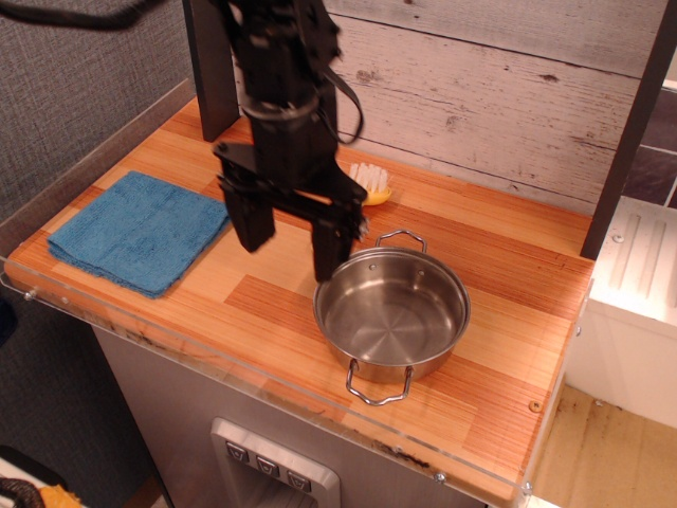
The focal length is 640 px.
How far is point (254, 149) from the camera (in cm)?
34.9
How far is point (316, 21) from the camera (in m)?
0.305
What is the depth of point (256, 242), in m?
0.410
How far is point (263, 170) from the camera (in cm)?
35.5
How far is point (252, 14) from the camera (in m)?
0.326
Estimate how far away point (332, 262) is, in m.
0.367
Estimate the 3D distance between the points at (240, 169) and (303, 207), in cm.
4.7
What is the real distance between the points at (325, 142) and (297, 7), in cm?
9.0
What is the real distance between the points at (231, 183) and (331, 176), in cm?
6.4
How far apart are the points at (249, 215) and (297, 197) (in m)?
0.040
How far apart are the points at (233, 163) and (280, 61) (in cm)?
8.4
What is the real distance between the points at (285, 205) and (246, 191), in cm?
2.7
